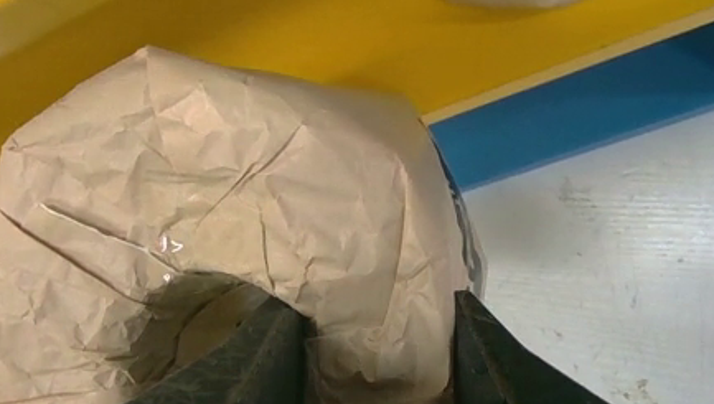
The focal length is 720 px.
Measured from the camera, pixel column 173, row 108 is 0.12 metres away.
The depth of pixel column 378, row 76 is 0.23 metres.
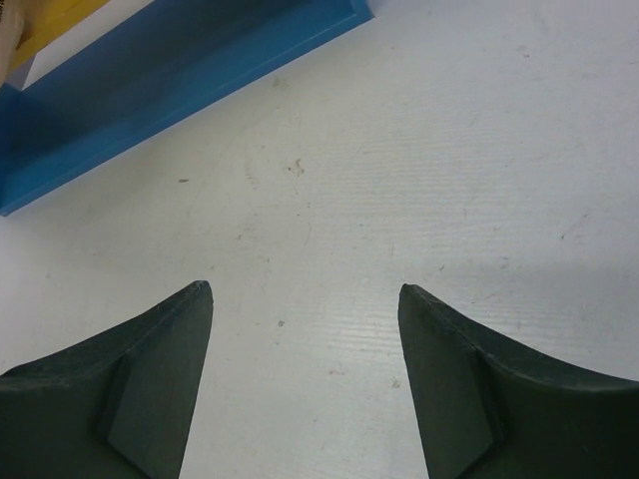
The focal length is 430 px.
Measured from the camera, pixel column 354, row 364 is 0.28 metres away.
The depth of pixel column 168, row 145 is 0.44 metres.
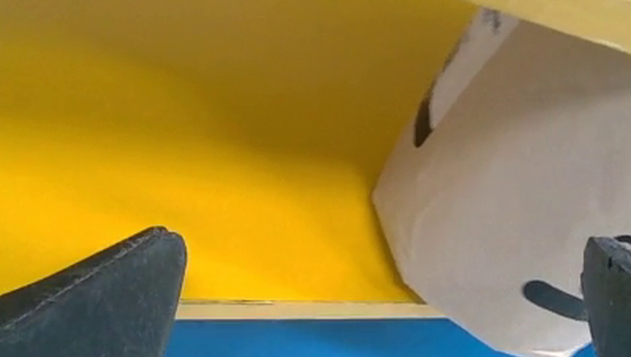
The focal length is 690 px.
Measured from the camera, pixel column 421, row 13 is 0.33 metres away.
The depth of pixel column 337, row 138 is 0.26 metres.
